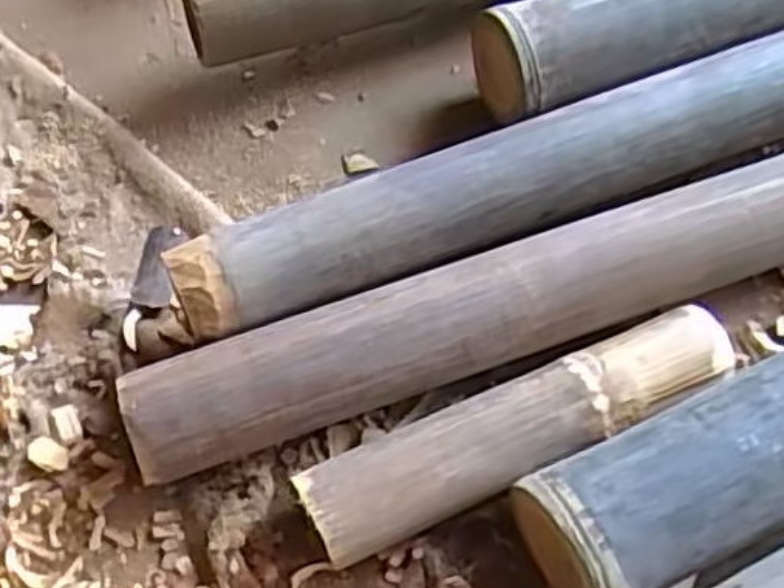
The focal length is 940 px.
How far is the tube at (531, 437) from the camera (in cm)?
50.4
